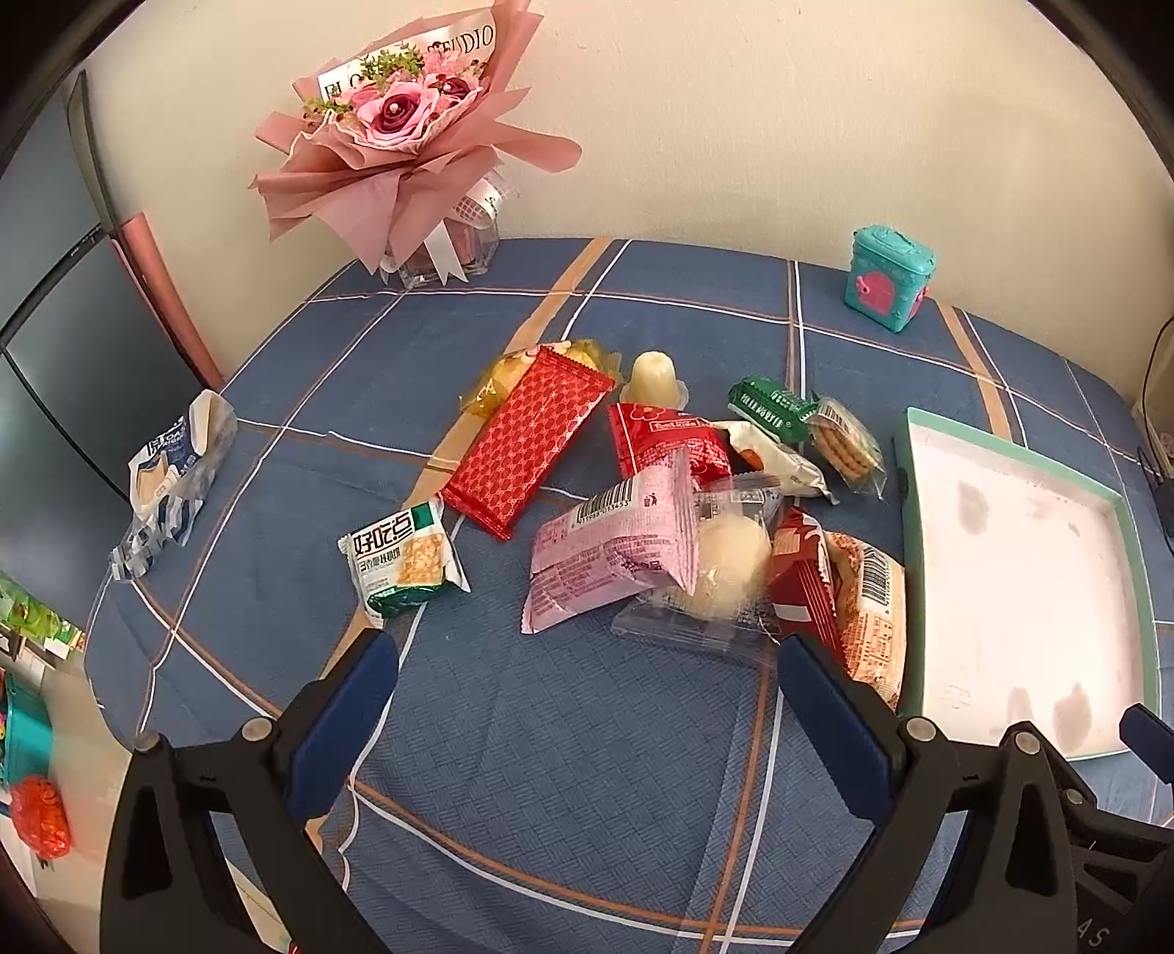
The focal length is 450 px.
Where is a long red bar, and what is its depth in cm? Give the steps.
Location: (533, 441)
Edges: (472, 517), (578, 363)
Apparent span = sqrt((578 - 472)^2 + (517 - 363)^2) = 187 px
Actual span: about 11.8 cm
Distance from the camera = focal length * actual span / apparent span = 450 * 11.8 / 187 = 28.4 cm
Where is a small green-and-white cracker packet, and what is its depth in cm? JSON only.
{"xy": [400, 562], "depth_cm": 23.4}
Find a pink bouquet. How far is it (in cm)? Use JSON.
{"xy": [400, 162], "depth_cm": 30.4}
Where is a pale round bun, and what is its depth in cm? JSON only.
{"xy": [727, 566], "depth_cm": 19.3}
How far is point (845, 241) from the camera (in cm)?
41.1
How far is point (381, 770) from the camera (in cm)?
19.0
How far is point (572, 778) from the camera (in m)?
0.18
